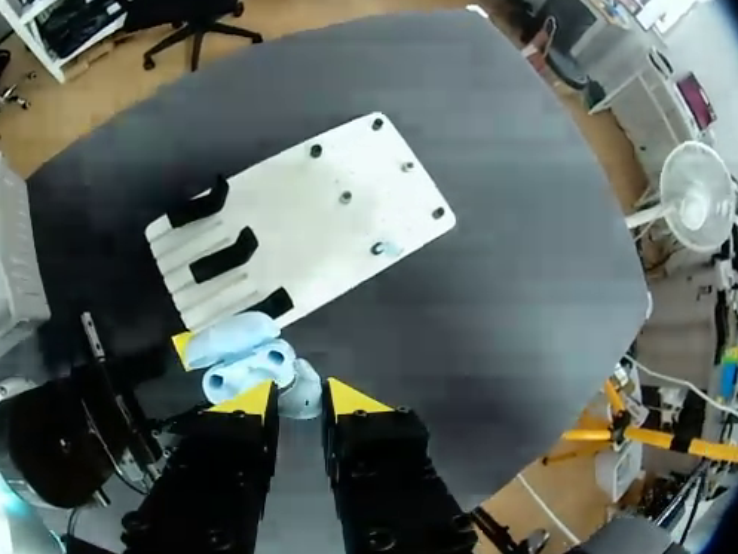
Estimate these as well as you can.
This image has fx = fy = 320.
(1) Between the spot at pixel (291, 49) and the spot at pixel (122, 201), which is further from where the shot was taken? Use a full sentence.
Solution: As for the spot at pixel (122, 201) and the spot at pixel (291, 49), the farther away is the spot at pixel (291, 49).
(2) In this image, is the spot at pixel (208, 386) over 80 mm away from the camera? Reply YES or NO.
Solution: YES
(3) I want to know how far the spot at pixel (337, 103) is from the camera. Measure in millimetres. Roughly is fine. Use a full sentence.
Solution: The spot at pixel (337, 103) is at a depth of 332 mm.
(4) hey which is further back, the spot at pixel (241, 5) or the spot at pixel (392, 428)
Use a full sentence.
Solution: Of the spot at pixel (241, 5) and the spot at pixel (392, 428), the camera is farther from the spot at pixel (241, 5).
(5) How far does the spot at pixel (171, 55) lie from the point of view of this shot, in millimetres? Roughly is fine. Use a full sentence.
Solution: From the lens, the spot at pixel (171, 55) is about 1026 mm away.
